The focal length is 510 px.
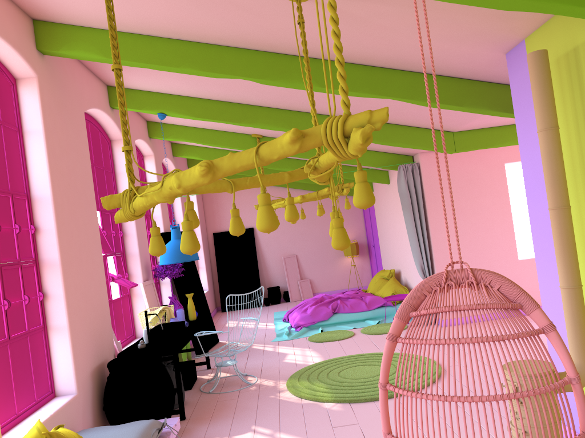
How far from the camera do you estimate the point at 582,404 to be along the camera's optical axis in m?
1.94

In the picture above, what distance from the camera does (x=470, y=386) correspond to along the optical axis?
5.38 m

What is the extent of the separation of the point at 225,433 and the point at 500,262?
5.59 metres

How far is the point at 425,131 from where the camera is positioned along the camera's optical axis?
6769 mm

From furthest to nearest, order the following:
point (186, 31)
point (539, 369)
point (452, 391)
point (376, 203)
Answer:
1. point (376, 203)
2. point (452, 391)
3. point (186, 31)
4. point (539, 369)

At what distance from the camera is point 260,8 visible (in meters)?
3.82

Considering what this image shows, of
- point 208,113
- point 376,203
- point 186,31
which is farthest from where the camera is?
point 376,203

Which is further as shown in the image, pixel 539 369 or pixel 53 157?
pixel 53 157

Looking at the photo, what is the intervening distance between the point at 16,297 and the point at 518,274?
7.44 meters

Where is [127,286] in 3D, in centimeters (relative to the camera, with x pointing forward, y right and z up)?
(638, -208, -77)

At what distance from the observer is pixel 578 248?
3448mm

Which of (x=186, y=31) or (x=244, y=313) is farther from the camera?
(x=244, y=313)

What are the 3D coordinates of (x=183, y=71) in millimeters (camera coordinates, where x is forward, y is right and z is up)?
(4711, -1012, 1433)

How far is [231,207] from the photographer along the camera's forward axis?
47.1 ft

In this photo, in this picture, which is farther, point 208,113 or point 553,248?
point 208,113

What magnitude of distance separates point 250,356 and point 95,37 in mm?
5315

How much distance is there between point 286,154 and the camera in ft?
7.16

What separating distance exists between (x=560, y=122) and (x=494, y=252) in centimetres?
538

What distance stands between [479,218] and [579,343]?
18.1 ft

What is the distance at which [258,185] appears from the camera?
3303 mm

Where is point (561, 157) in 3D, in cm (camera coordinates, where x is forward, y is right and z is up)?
(321, 170, 43)

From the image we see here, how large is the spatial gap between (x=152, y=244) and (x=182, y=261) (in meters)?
3.57

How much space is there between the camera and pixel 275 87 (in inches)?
228
